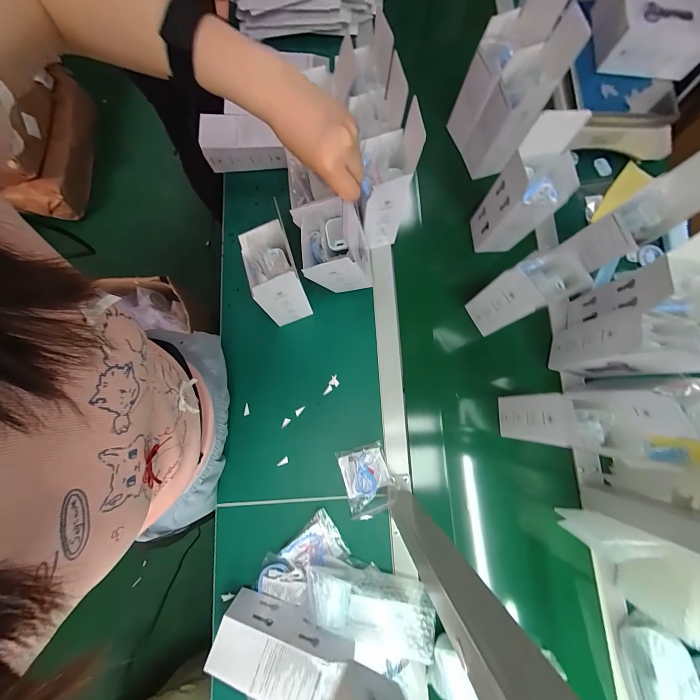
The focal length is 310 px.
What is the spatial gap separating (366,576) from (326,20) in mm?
1117

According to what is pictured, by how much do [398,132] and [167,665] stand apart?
65.63 inches

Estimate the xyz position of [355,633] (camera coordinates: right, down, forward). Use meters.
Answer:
(0.008, 0.407, 0.438)

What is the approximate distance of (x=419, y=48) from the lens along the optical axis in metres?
1.170

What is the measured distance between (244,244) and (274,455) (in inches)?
14.00

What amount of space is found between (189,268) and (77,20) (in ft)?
3.253

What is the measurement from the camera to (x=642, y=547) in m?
0.419

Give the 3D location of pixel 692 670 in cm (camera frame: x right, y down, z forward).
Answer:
(50.7, 47.4, 45.2)

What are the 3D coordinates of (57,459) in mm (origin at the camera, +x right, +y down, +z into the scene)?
(-174, 65, 181)

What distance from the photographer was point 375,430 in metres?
0.548

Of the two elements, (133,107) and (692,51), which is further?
(133,107)

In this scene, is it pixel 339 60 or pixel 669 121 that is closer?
pixel 339 60

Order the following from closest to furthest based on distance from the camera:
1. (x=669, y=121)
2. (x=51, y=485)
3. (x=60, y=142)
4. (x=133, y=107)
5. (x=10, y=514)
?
(x=10, y=514) < (x=51, y=485) < (x=669, y=121) < (x=60, y=142) < (x=133, y=107)

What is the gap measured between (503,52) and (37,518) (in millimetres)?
812

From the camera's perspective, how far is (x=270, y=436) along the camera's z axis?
551 mm

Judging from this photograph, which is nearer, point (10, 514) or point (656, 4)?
point (10, 514)

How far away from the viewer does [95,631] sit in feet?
3.356

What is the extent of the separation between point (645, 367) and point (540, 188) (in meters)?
0.302

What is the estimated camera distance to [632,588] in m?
0.479

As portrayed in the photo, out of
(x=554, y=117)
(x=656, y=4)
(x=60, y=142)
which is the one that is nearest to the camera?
(x=554, y=117)

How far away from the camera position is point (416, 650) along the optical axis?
434mm

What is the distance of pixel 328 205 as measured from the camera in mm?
367

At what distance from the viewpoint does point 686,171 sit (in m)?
0.420
